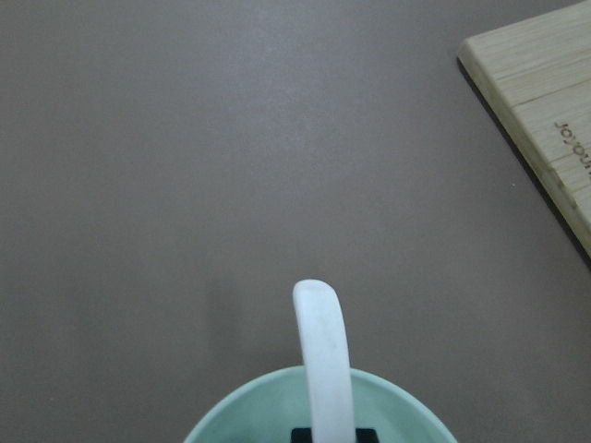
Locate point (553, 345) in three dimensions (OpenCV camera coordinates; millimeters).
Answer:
(147, 72, 244)

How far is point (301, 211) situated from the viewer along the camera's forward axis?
27.0 centimetres

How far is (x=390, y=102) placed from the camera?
0.301m

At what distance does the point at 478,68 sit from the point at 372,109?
0.079 m

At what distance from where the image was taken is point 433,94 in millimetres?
304

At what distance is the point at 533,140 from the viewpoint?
10.76 inches

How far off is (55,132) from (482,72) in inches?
11.55

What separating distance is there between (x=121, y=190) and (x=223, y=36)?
0.457 ft

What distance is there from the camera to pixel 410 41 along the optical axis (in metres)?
0.321

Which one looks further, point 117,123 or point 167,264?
point 117,123

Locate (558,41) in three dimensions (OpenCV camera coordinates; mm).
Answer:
(186, -128, 303)

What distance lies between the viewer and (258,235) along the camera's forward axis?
0.264 metres

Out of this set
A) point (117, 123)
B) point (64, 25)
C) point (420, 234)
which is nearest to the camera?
point (420, 234)

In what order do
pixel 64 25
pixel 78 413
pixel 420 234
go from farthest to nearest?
pixel 64 25 > pixel 420 234 > pixel 78 413

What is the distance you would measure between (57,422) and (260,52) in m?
0.267

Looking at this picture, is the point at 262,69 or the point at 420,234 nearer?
the point at 420,234

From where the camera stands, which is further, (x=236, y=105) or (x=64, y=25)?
(x=64, y=25)

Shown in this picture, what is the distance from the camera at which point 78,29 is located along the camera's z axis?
31.8cm

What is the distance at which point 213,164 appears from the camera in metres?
0.281

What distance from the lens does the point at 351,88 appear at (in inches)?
12.00

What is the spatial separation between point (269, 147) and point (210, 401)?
16.0 centimetres

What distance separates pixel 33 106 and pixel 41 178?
0.188 feet

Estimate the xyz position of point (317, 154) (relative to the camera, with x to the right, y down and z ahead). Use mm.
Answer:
(14, -44, 285)
